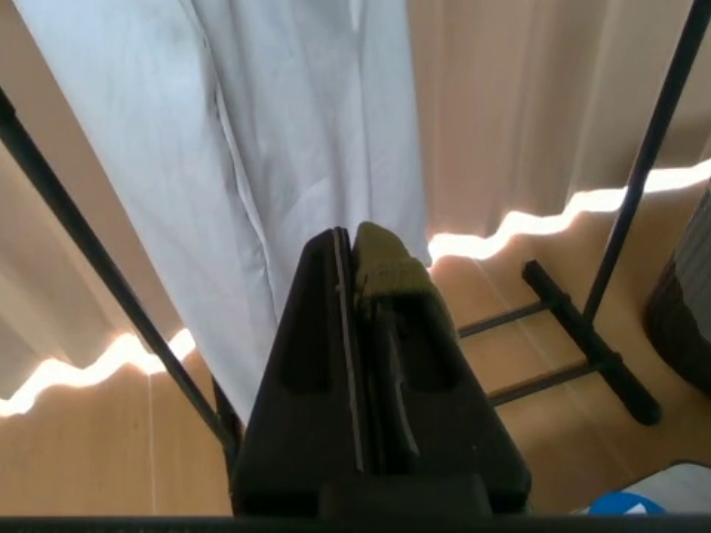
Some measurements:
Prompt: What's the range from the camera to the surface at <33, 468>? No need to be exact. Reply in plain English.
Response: Looking through the camera, the surface at <33, 468> is about 97 cm away.

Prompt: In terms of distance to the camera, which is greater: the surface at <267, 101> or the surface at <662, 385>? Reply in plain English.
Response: In terms of distance to the camera, between the surface at <267, 101> and the surface at <662, 385> the larger belongs to the surface at <662, 385>.

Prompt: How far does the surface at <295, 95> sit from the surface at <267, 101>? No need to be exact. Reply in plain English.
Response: The distance of the surface at <267, 101> from the surface at <295, 95> is about 3 cm.

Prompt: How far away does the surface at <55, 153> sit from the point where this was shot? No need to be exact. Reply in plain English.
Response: From the viewpoint of this photo, the surface at <55, 153> is 74 cm away.

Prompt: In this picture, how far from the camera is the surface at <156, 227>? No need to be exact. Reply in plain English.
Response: The surface at <156, 227> appears at a camera distance of 32 cm.

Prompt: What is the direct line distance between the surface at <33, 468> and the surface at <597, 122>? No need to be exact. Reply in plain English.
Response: From the surface at <33, 468> to the surface at <597, 122> it is 141 cm.

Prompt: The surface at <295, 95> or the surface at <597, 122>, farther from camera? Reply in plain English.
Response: Checking the surface at <295, 95> against the surface at <597, 122>, the farther from the camera turns out to be the surface at <597, 122>.

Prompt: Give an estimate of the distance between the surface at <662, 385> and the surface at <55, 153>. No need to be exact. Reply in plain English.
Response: The distance separating the surface at <662, 385> and the surface at <55, 153> is roughly 114 cm.

